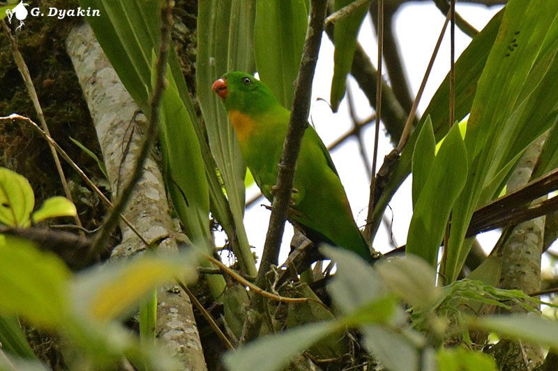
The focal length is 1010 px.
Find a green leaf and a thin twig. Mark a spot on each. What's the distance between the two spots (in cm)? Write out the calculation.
Green leaf: pixel (440, 108), depth: about 55.7 cm
Thin twig: pixel (421, 90), depth: about 55.2 cm
Offset across the image: about 1.5 cm
Depth offset = 55.7 - 55.2 = 0.5 cm
Total distance = sqrt(offset across the image^2 + depth offset^2) = sqrt(1.5^2 + 0.5^2) = 1.6 cm
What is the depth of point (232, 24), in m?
0.600
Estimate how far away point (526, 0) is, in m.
0.494
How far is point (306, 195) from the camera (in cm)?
57.8
